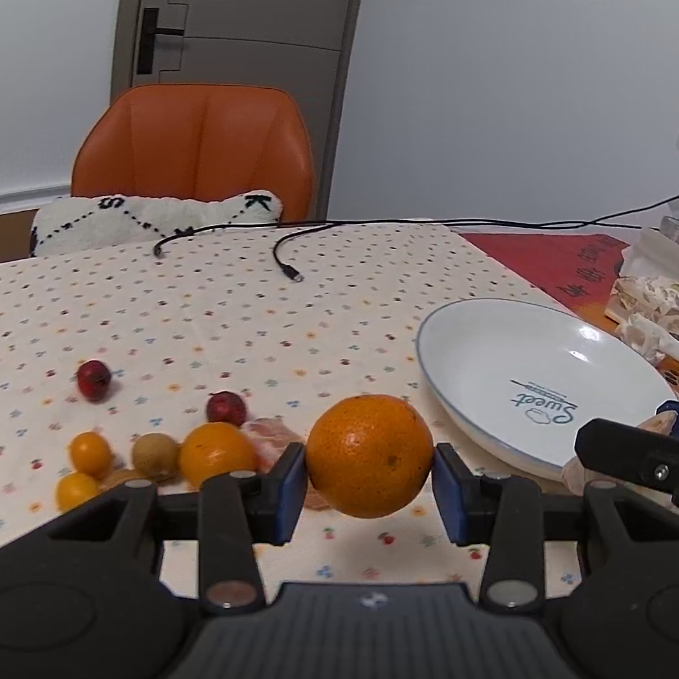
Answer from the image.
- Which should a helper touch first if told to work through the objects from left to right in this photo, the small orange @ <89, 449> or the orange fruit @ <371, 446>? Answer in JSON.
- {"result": "the small orange"}
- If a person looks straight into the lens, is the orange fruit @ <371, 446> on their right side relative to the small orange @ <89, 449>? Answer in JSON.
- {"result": "no"}
